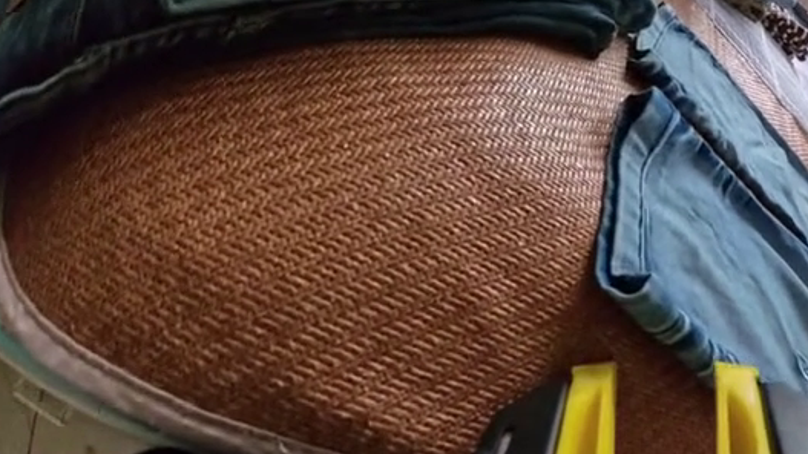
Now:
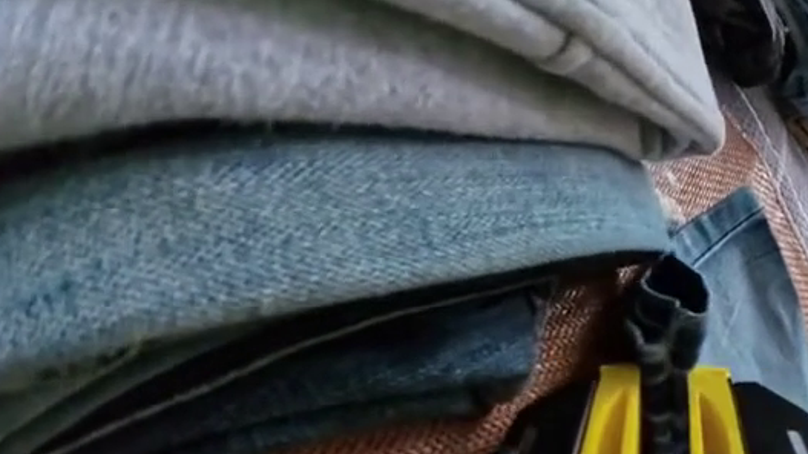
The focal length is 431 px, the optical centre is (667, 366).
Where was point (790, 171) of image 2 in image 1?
[720, 13]
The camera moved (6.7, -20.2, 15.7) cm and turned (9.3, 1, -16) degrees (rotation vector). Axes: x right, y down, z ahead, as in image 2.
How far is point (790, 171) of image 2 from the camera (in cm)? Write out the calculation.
Match in image 1: (720, 13)
Lens distortion: too large to triangulate
Estimated depth ≈ 54.7 cm
